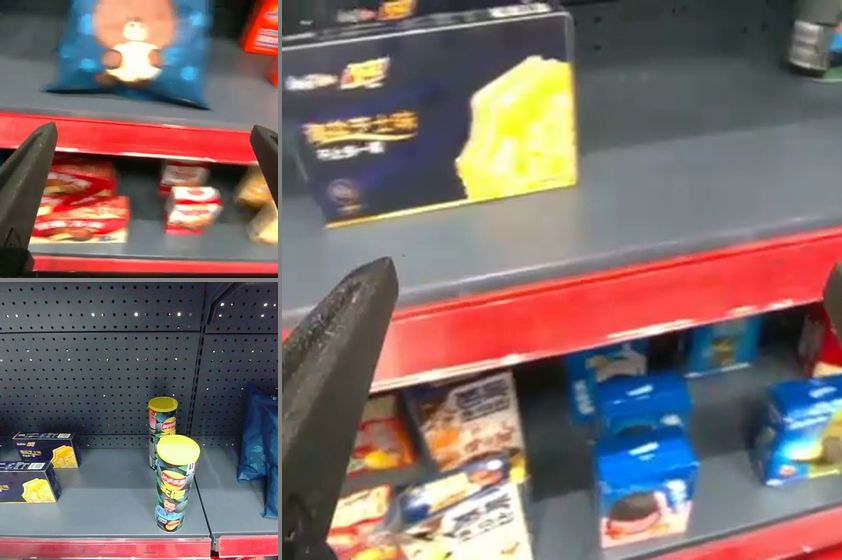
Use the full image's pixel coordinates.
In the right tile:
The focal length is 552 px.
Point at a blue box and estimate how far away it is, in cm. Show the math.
Position in the image: (424, 110)
Edges: (296, 132), (575, 93)
Span in the image = sqrt((575 - 296)^2 + (132 - 93)^2) = 282 px
Real span ≈ 15.0 cm
Depth = focal length * real span / span in the image = 552 * 15.0 / 282 = 29.4 cm
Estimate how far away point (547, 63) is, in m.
0.293
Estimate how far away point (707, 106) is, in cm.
43.6
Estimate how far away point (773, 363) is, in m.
0.776
